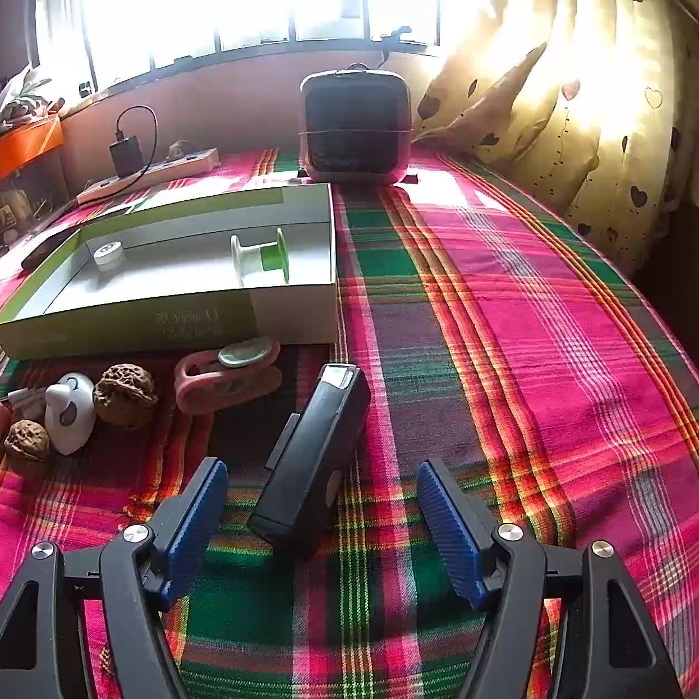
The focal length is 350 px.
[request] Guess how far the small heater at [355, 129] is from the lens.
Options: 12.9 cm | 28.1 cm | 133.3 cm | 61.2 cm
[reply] 28.1 cm
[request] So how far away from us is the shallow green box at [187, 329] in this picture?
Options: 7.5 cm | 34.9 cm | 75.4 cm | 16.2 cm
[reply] 16.2 cm
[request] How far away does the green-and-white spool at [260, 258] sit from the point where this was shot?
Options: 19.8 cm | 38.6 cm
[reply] 19.8 cm
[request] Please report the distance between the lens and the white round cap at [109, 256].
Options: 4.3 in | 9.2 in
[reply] 9.2 in
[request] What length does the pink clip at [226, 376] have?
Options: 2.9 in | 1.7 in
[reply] 1.7 in
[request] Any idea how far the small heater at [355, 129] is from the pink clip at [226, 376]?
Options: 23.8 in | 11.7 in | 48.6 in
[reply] 11.7 in
